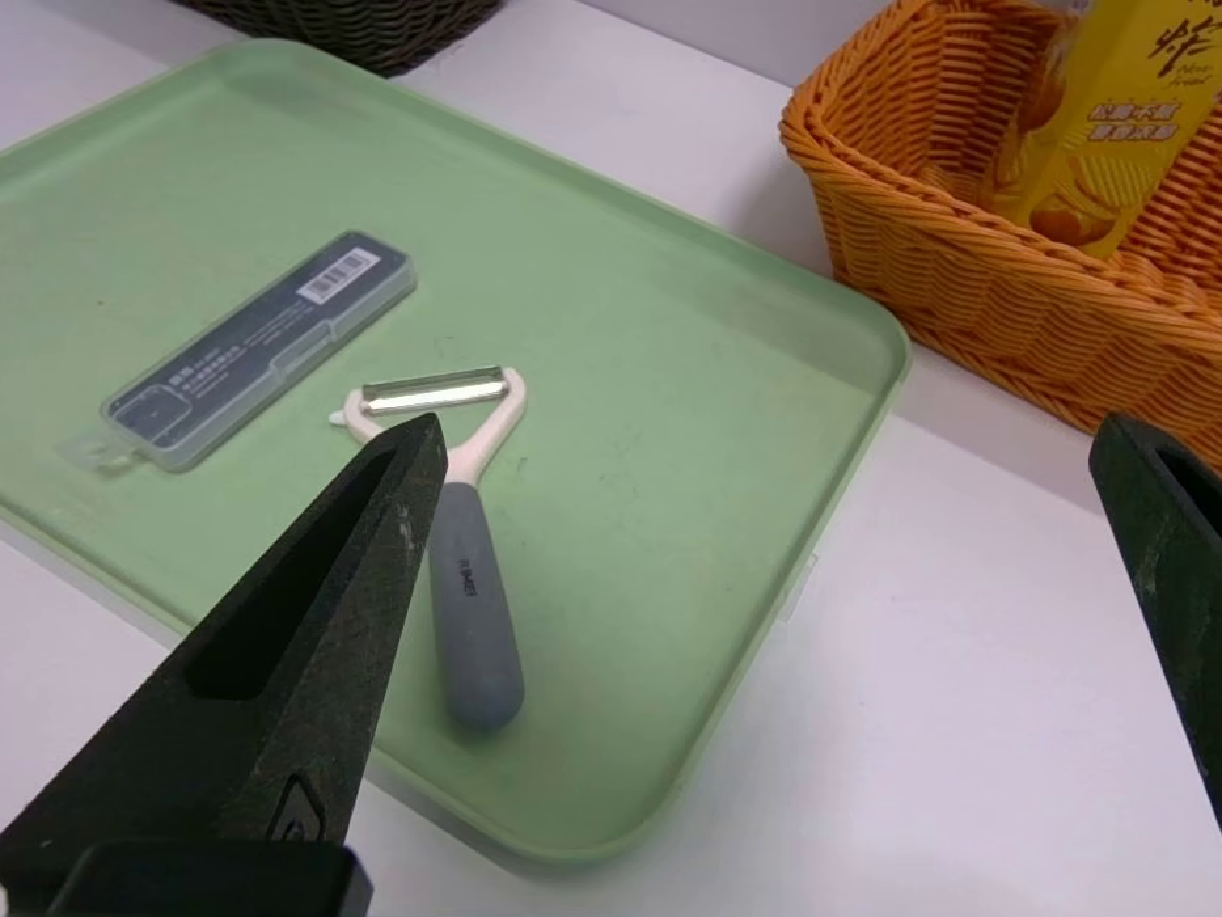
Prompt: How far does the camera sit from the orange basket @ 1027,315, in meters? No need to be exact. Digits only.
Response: 0.32

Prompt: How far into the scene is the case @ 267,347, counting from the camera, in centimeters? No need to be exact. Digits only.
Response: 31

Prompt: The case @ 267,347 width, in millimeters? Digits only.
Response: 37

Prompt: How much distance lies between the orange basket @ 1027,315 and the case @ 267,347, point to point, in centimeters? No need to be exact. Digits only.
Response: 28

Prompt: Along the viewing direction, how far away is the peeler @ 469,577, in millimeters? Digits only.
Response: 258

